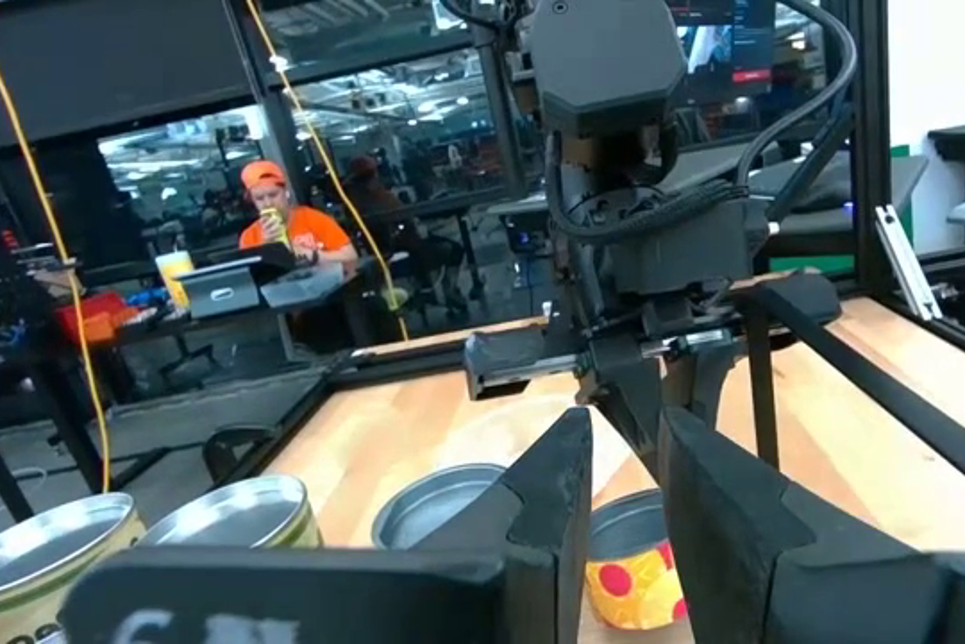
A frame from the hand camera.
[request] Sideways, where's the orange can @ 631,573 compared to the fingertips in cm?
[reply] About 1.9 cm to the right.
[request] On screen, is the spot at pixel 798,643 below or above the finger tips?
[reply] The spot at pixel 798,643 appears below the finger tips in the shot.
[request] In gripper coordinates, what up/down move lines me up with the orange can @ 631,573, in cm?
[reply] It's 14.3 cm down.
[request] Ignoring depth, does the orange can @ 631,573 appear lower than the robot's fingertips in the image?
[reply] Yes.
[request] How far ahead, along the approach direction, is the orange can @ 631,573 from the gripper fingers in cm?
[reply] 11.6 cm in the pointing direction.
